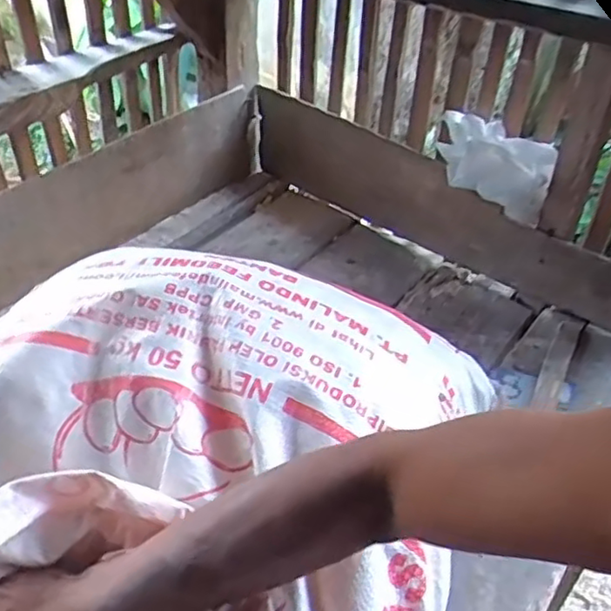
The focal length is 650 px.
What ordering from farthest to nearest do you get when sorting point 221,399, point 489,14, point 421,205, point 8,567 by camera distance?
point 421,205 > point 489,14 > point 221,399 > point 8,567

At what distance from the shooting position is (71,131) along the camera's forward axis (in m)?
0.996

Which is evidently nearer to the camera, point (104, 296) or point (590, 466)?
point (590, 466)

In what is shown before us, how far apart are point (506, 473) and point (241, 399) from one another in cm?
26.8

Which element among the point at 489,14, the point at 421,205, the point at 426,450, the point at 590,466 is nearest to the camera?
the point at 590,466

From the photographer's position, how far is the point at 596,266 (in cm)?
82.9

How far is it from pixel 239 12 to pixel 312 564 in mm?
861

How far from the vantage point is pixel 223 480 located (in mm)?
524

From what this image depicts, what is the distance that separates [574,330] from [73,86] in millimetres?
755

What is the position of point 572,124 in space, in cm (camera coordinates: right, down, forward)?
(31.5, -21.5, 76.8)

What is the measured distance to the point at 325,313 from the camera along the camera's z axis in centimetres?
61.0

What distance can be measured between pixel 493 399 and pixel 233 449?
31.4 cm

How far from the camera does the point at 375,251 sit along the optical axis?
1.039m

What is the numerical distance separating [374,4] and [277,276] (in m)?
0.427

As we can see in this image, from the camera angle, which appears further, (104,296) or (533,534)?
(104,296)

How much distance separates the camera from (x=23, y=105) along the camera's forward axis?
0.850 m

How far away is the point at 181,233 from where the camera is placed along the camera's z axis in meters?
1.086

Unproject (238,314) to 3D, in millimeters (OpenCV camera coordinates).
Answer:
(-61, 8, 590)

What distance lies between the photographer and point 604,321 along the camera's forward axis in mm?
858

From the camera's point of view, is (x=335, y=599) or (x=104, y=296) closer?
(x=335, y=599)

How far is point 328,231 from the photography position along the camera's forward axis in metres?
1.093

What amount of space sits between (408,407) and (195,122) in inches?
27.11

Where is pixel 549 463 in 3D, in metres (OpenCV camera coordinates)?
(0.118, 0.076, 0.313)
